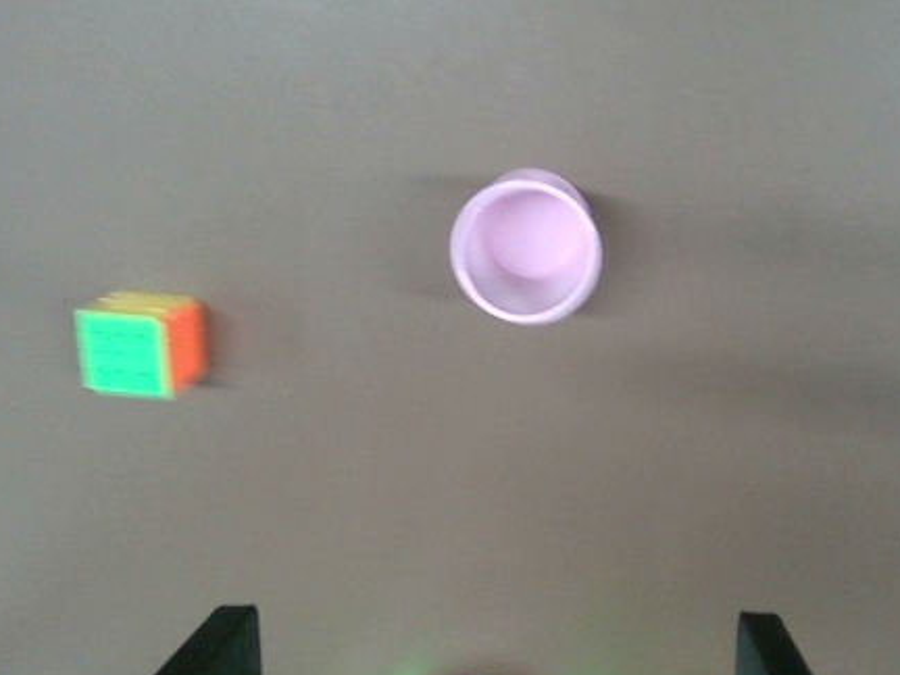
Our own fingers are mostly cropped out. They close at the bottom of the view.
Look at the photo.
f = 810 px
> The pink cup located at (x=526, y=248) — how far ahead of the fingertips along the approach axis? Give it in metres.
0.437
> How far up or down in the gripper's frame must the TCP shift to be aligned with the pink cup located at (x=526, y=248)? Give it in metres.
up by 0.103
